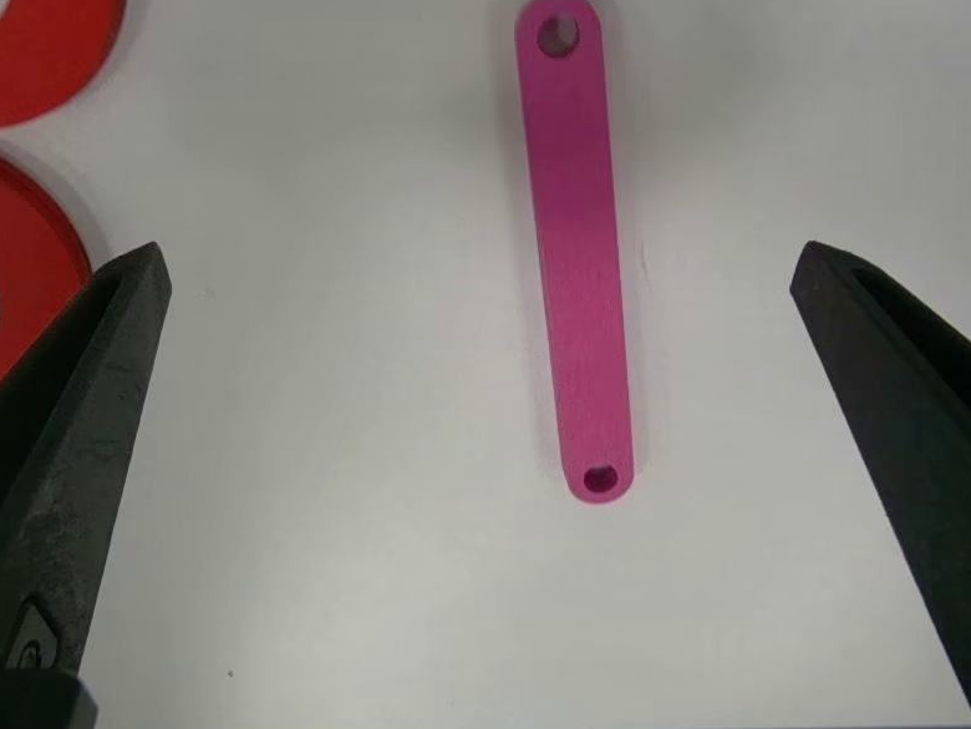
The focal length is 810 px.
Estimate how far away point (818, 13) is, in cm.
17.1
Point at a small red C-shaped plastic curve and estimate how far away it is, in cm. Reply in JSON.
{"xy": [39, 52], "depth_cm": 16.6}
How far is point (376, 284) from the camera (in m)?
0.196
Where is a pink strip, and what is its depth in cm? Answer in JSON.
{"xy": [559, 69], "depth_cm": 17.0}
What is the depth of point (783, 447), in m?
0.216
